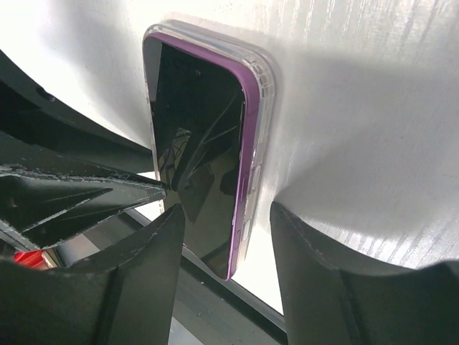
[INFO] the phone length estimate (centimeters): 14.4
